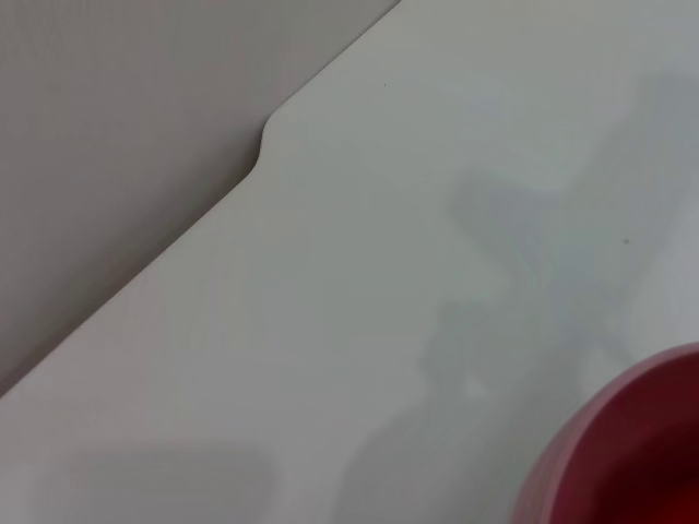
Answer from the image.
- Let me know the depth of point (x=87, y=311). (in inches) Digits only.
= 15.9
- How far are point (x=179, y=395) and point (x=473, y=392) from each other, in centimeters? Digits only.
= 14.9
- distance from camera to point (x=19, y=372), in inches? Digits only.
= 15.0
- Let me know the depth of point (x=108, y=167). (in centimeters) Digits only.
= 35.5
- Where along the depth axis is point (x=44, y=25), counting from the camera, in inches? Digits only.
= 10.9
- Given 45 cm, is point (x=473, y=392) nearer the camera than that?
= Yes.
